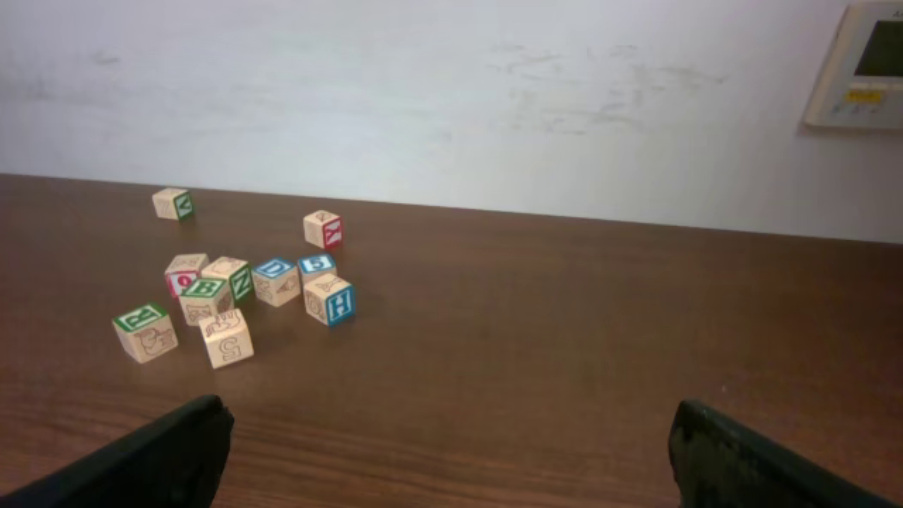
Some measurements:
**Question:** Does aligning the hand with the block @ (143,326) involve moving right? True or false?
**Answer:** false

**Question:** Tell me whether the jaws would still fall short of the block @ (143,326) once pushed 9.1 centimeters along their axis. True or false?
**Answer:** true

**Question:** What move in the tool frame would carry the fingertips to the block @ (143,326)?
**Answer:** left: 23.1 centimeters, then down: 12.3 centimeters, then forward: 21.5 centimeters

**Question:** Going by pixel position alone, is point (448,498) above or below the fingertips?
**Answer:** below

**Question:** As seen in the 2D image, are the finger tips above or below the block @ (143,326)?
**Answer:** below

